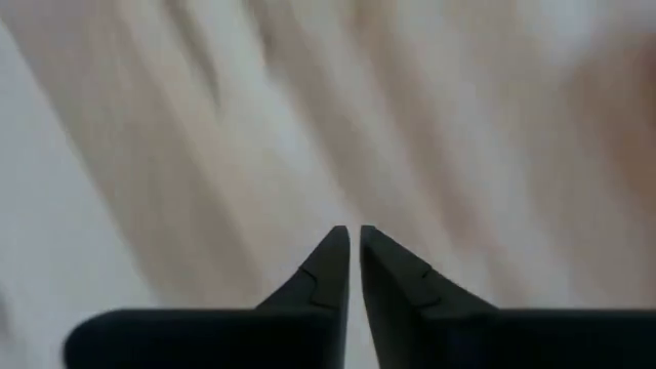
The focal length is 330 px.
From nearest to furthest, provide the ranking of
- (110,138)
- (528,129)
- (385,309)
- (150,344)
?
(150,344) < (385,309) < (110,138) < (528,129)

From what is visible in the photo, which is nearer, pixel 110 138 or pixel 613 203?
pixel 110 138

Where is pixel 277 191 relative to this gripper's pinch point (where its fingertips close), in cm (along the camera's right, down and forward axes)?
(-3.4, -1.4, 4.7)

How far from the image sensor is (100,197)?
0.483ft

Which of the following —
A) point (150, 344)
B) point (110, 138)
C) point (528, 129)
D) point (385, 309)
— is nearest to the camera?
point (150, 344)

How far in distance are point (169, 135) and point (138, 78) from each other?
3.1 centimetres

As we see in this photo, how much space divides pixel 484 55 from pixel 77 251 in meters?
0.219

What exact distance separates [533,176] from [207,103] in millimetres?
169

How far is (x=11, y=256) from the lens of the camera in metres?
0.142

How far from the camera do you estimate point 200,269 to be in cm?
15.0

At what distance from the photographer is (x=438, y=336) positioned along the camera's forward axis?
48mm

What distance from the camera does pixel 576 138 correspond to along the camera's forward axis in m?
0.176

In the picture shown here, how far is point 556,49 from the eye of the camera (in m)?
0.178

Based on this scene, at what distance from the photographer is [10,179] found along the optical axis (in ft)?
0.471

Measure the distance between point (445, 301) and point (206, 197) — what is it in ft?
0.400

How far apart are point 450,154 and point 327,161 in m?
0.063

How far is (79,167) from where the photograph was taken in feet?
0.483

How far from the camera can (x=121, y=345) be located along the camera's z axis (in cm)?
3.4

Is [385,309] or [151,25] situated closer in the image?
[385,309]

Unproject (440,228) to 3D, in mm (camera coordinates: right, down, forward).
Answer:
(56, 23, 164)

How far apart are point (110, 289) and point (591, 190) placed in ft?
0.802

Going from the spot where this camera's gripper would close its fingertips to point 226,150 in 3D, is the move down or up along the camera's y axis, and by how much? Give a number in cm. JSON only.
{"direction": "up", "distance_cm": 3.3}

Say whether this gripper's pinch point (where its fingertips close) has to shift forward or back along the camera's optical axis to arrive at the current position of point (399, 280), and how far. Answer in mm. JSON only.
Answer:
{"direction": "back", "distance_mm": 43}

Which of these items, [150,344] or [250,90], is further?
[250,90]

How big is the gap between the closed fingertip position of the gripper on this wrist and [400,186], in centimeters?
6.2

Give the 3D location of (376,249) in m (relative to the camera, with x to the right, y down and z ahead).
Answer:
(0.012, 0.017, 0.082)

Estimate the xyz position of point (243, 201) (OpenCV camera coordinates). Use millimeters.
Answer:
(-39, 9, 154)
